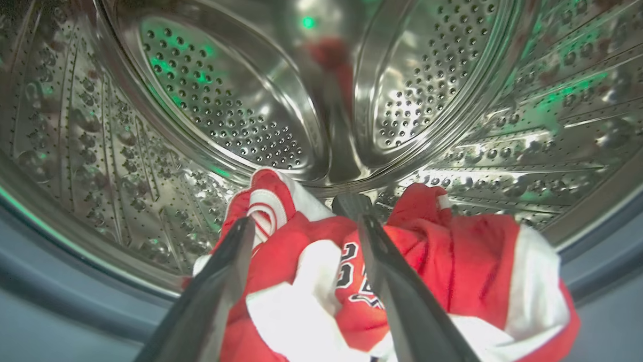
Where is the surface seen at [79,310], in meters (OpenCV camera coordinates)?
(-0.114, 0.061, 0.111)

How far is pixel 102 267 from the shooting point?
0.132 m

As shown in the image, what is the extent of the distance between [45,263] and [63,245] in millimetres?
13

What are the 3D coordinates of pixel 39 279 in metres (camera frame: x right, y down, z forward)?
(-0.129, 0.045, 0.107)

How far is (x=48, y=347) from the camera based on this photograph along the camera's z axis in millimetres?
93

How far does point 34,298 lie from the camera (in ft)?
0.331

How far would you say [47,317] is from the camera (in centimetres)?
10.1

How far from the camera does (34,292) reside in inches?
4.03

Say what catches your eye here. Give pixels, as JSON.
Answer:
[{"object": "perforated steel drum", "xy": [212, 97]}]

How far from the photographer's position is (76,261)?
125 mm

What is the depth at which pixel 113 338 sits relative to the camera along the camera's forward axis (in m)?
0.112

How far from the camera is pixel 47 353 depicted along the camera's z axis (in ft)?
0.301
